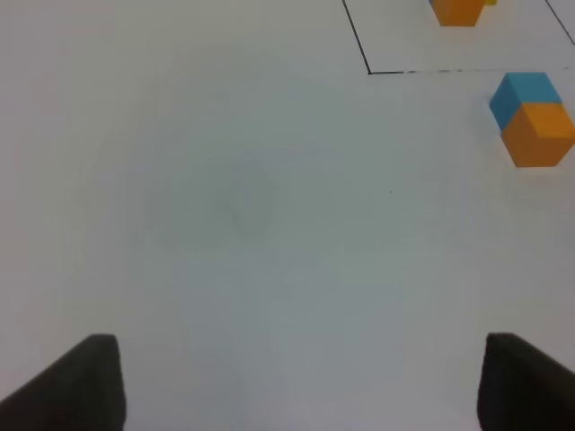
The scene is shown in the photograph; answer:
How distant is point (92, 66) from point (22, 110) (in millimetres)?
74

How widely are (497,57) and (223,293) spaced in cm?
38.0

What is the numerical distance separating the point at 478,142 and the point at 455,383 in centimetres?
22.5

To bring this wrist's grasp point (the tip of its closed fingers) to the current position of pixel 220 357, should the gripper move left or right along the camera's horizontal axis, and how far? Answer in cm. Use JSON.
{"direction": "left", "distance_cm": 4.9}

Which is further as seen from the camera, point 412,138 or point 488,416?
point 412,138

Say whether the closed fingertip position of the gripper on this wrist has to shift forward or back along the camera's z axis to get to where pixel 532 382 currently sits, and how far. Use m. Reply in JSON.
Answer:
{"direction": "back", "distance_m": 0.024}

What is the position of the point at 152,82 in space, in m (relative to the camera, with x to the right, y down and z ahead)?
(-0.124, -0.121, 0.484)

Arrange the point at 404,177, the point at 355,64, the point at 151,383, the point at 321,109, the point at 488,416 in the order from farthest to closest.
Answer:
the point at 355,64 → the point at 321,109 → the point at 404,177 → the point at 151,383 → the point at 488,416

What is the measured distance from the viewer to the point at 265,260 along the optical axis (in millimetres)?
395

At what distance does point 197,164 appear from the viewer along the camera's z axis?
1.436ft

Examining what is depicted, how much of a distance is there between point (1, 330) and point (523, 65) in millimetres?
517

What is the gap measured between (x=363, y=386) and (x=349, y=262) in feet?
0.298

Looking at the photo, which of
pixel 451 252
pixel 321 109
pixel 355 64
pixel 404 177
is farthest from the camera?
pixel 355 64

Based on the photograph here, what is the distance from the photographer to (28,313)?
35.3 cm

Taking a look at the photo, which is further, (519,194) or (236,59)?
(236,59)

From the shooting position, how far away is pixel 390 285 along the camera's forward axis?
395 millimetres

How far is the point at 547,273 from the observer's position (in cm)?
41.6

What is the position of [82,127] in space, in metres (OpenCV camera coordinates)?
(-0.170, -0.074, 0.446)

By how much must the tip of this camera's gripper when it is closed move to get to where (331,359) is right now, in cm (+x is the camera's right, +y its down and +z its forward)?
(2.2, 6.2, 23.5)

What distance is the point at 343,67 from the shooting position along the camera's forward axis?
52.4 centimetres

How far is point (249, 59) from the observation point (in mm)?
515

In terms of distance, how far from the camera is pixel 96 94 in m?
0.468

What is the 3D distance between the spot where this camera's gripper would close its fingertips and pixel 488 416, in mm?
41

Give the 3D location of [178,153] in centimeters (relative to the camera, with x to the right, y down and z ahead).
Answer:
(-9.2, -5.3, 44.1)

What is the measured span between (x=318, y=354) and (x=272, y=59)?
291 mm

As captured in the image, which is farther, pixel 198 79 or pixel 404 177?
pixel 198 79

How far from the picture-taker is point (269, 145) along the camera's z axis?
0.458m
